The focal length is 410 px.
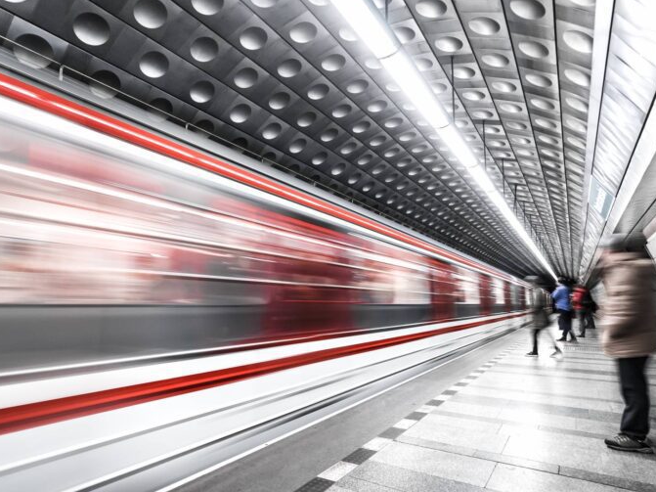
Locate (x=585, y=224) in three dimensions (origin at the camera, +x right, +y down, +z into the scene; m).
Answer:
(8.73, -0.70, 14.08)

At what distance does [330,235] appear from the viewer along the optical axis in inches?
196

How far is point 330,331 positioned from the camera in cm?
477

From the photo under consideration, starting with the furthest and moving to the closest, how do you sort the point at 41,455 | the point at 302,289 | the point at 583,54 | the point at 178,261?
the point at 583,54, the point at 302,289, the point at 178,261, the point at 41,455

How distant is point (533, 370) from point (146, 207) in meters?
7.66

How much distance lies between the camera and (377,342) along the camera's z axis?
5920mm

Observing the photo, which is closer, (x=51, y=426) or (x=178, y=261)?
(x=51, y=426)

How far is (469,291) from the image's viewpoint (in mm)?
11290

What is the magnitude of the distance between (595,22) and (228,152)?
12.3 feet

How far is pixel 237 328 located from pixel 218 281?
44 centimetres

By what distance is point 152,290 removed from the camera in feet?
8.99

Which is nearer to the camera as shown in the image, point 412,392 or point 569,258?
point 412,392

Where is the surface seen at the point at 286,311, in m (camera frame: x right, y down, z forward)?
(-0.41, 0.66, 4.03)

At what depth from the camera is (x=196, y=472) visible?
306 cm

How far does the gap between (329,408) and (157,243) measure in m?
3.05

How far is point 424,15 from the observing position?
20.2ft

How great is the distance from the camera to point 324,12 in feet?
20.4

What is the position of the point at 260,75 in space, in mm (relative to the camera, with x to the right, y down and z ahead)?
(-1218, -3046, 7504)

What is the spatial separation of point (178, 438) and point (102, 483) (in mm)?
578

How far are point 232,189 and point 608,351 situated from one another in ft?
11.6

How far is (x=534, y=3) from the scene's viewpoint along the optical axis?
18.3ft

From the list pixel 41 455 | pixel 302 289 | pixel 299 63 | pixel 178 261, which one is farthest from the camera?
pixel 299 63

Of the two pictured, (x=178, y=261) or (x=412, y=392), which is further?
(x=412, y=392)
